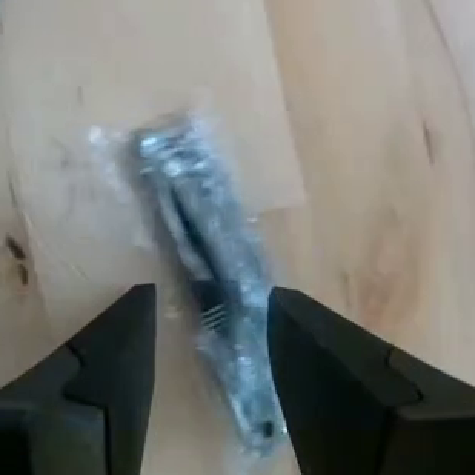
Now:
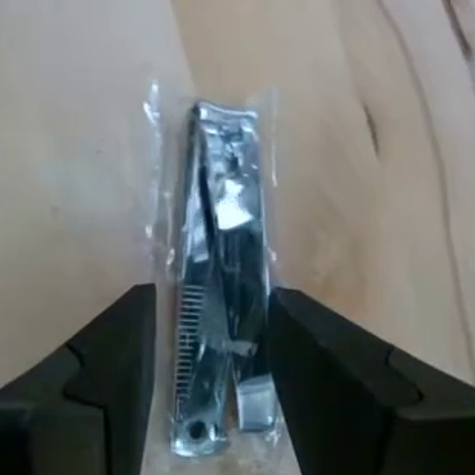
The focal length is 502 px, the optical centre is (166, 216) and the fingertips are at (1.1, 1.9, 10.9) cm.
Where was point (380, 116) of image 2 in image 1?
[435, 133]
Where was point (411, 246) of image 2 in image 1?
[454, 254]
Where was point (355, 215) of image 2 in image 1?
[412, 223]
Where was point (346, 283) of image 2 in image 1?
[402, 284]
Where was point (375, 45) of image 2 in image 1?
[434, 69]
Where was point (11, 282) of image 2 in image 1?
[110, 264]
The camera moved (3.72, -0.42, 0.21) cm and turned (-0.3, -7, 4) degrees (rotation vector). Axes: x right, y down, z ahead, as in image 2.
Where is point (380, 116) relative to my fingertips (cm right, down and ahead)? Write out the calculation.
Match in image 1: (435, 133)
Lens distortion: small
Corrected for the turn = (435, 133) rotated by (0.3, 7, -4) degrees = (513, 101)
Disparity in x = 513 - 380 = 133 px
Pixels from centre = 513 - 166 = 347 px
Depth = (focal length * move right - pixels from centre * move ahead) / disparity = (502 * 3.72 - 347 * 0.21) / 133 = (1867.44 - 72.87) / 133 = 1794.57 / 133 = 13.5 cm
Right of the camera = (x - centre x) * depth / focal length = (380 - 166) * 13.5 / 502 = 5.8 cm
Down from the camera = (y - centre y) * depth / focal length = (116 - 216) * 13.5 / 502 = -2.7 cm
Offset = (right, down, depth) - fingertips = (5.8, -2.7, 13.5) - (1.1, 1.9, 10.9) = (4.7, -4.6, 2.6) cm
Would the fingertips close on that exact spot? no
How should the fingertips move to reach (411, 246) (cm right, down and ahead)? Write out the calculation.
Match in image 1: (454, 254)
Lens distortion: small
Corrected for the turn = (454, 254) rotated by (0.3, 7, -4) degrees = (544, 230)
Disparity in x = 544 - 411 = 133 px
Pixels from centre = 544 - 166 = 378 px
Depth = (focal length * move right - pixels from centre * move ahead) / disparity = (502 * 3.72 - 378 * 0.21) / 133 = (1867.44 - 79.38) / 133 = 1788.06 / 133 = 13.4 cm
Right of the camera = (x - centre x) * depth / focal length = (411 - 166) * 13.4 / 502 = 6.5 cm
Down from the camera = (y - centre y) * depth / focal length = (246 - 216) * 13.4 / 502 = 0.8 cm
Offset = (right, down, depth) - fingertips = (6.5, 0.8, 13.4) - (1.1, 1.9, 10.9) = (5.4, -1.1, 2.5) cm
Would the fingertips close on that exact spot? no
